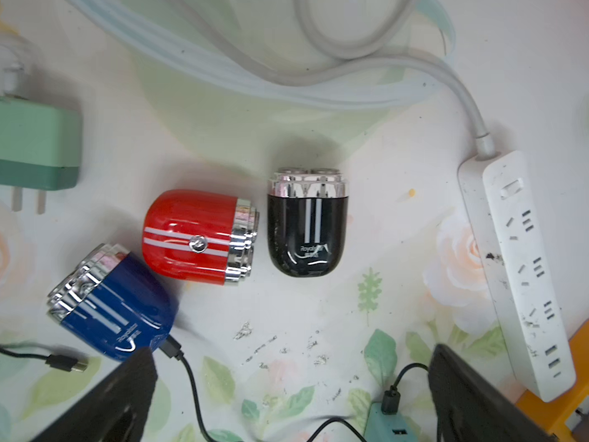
> With a horizontal ruler's zero at the left edge of the photo, which has the smaller reading, the white power block at <494, 180> or the mint-green block at <27, 153>?
a: the mint-green block
b: the white power block
a
> Tracing a straight line with your finger from the white power block at <494, 180> toward the mint-green block at <27, 153>, do you move right or left?
a: right
b: left
b
